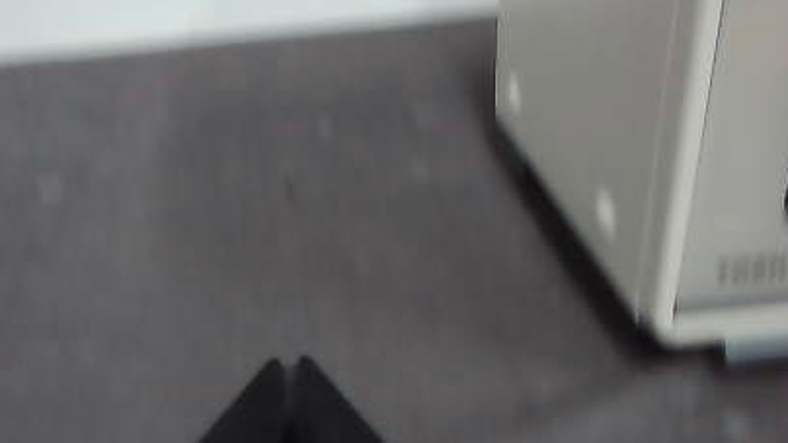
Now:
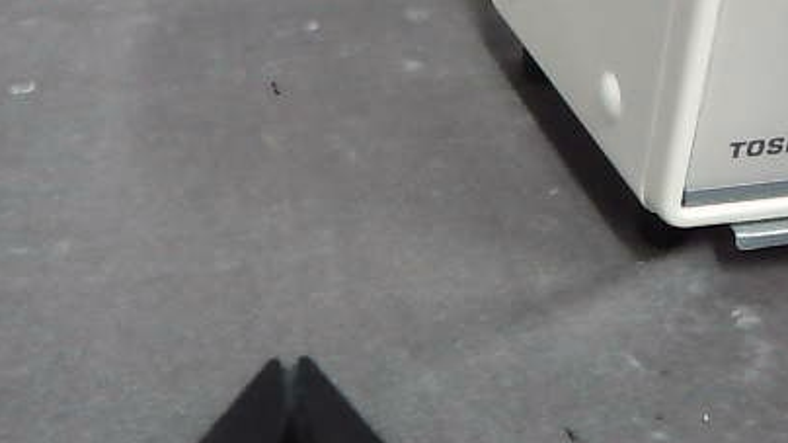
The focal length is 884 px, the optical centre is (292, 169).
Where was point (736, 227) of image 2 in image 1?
[725, 340]
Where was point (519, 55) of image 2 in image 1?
[522, 161]
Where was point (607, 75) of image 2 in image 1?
[602, 194]
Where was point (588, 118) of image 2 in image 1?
[584, 230]
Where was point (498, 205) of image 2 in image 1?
[501, 311]
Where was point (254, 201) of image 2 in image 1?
[270, 304]
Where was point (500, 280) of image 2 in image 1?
[503, 386]
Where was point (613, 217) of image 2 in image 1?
[611, 325]
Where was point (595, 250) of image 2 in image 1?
[594, 358]
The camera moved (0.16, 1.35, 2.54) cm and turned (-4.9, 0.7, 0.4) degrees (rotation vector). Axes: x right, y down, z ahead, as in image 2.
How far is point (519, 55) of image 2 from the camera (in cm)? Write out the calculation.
Match in image 1: (522, 161)
Lens distortion: small
Corrected for the turn = (522, 161) rotated by (4.9, -0.7, -0.4) degrees = (511, 84)
Disparity in y = 84 - 55 = 29 px
Pixels from centre = 84 - 169 = -85 px
Depth = (focal length * move down - pixels from centre * move ahead) / disparity = (884 * 1.35 - (-85) * 2.54) / 29 = (1193.4 - (-215.9)) / 29 = 1409.3 / 29 = 48.6 cm
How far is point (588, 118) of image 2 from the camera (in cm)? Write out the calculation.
Match in image 1: (584, 230)
Lens distortion: small
Corrected for the turn = (584, 230) rotated by (4.9, -0.7, -0.4) degrees = (572, 152)
Disparity in y = 152 - 118 = 34 px
Pixels from centre = 152 - 169 = -17 px
Depth = (focal length * move down - pixels from centre * move ahead) / disparity = (884 * 1.35 - (-17) * 2.54) / 34 = (1193.4 - (-43.18)) / 34 = 1236.58 / 34 = 36.4 cm
